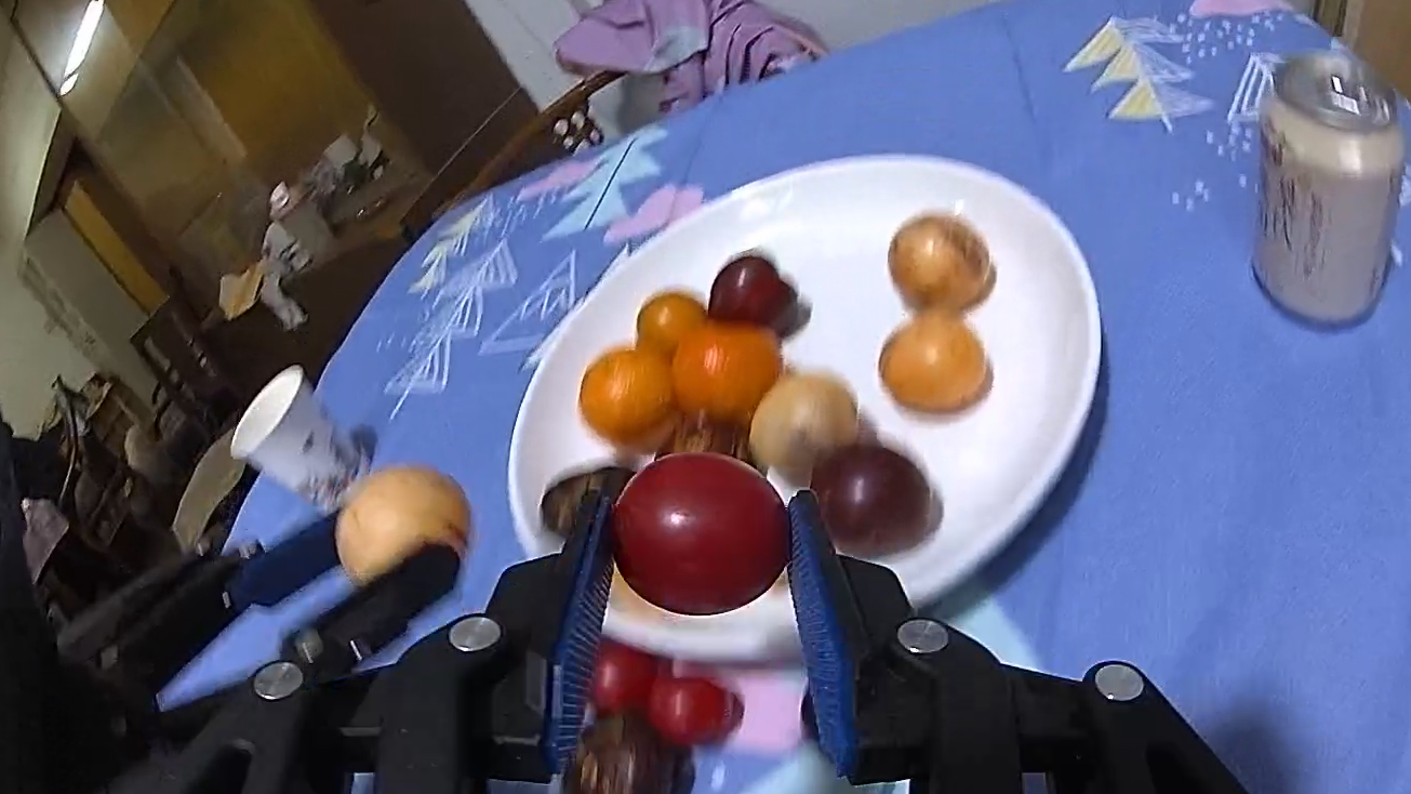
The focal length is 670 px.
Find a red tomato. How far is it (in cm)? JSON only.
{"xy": [701, 546], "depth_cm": 11.3}
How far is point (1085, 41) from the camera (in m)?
0.371
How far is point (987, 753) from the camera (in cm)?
5.6
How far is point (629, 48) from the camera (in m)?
1.070
